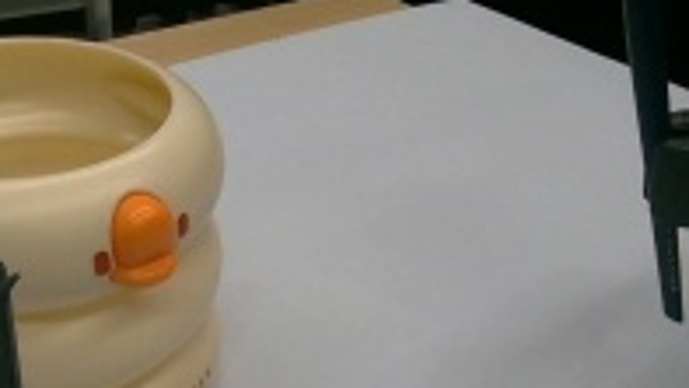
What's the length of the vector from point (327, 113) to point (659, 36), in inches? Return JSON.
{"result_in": 10.1}
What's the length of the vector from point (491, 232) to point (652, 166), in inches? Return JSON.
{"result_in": 5.8}
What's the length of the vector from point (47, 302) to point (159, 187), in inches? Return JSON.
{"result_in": 1.4}
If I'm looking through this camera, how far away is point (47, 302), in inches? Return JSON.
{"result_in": 6.5}
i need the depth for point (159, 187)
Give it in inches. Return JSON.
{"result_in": 6.8}
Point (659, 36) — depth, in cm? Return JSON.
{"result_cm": 18.5}
